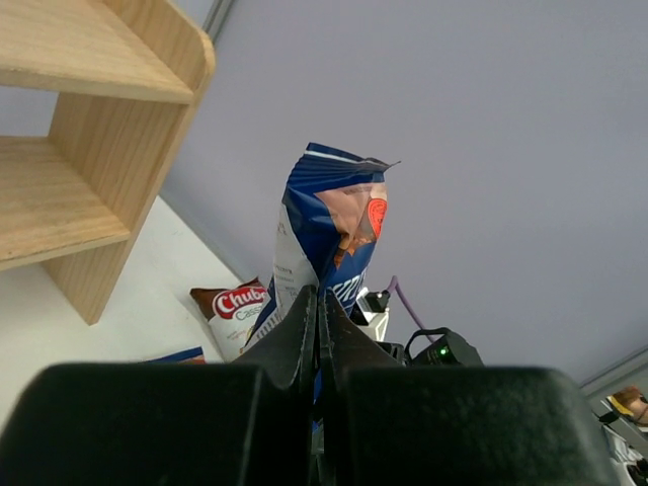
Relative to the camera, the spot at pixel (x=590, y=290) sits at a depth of 673 millimeters.
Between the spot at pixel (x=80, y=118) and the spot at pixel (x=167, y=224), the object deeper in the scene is the spot at pixel (x=167, y=224).
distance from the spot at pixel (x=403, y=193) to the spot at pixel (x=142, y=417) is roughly 762 millimeters
